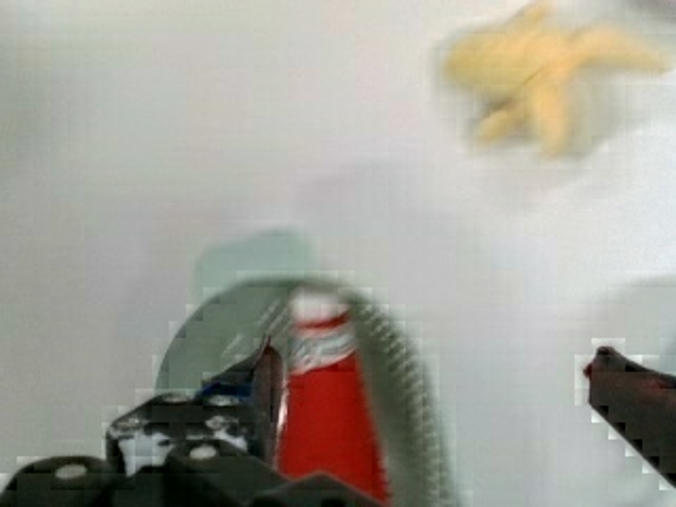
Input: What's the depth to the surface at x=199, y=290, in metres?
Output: 0.383 m.
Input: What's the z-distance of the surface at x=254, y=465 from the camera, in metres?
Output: 0.099 m.
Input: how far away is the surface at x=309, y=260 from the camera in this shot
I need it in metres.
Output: 0.398 m.
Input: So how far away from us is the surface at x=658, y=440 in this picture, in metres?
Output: 0.144 m.
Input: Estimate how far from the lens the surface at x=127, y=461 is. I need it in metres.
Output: 0.102 m.
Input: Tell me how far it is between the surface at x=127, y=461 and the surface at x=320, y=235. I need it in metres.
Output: 0.302 m.
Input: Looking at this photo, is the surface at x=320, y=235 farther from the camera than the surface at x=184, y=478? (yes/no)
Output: Yes.
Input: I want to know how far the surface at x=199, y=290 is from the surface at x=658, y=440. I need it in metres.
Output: 0.283 m.
